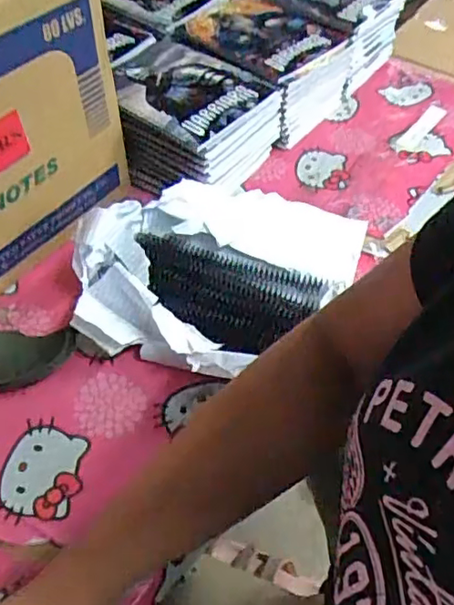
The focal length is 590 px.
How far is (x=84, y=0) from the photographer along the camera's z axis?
55.3 centimetres

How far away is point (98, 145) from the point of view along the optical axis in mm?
662

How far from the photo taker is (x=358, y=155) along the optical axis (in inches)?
32.12

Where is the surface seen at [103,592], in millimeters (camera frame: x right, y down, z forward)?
(-76, 179, 380)

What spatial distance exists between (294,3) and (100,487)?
2.368 ft

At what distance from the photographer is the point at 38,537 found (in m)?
0.50

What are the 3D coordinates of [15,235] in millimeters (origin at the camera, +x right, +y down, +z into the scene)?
(-220, -70, 622)

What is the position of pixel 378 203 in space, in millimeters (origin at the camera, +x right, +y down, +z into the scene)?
(197, -128, 757)

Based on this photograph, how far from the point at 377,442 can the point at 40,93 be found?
456mm

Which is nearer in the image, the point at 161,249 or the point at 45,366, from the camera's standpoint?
the point at 45,366

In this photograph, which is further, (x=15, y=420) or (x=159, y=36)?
(x=159, y=36)

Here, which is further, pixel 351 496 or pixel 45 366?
pixel 45 366

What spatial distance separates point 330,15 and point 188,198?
397 millimetres

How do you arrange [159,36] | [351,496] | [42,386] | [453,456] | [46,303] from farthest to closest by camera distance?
[159,36] > [46,303] > [42,386] > [351,496] > [453,456]

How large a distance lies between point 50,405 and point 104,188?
0.899 feet

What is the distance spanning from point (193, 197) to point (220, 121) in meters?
0.09

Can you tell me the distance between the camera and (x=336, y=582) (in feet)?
0.90

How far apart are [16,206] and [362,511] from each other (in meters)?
0.48

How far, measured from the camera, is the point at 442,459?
242mm

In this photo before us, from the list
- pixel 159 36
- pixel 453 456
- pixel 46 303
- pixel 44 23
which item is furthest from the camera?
pixel 159 36

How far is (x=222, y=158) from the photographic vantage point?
694 millimetres

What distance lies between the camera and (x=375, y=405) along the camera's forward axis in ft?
0.96

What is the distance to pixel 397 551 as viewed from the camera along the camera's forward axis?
24.5 centimetres
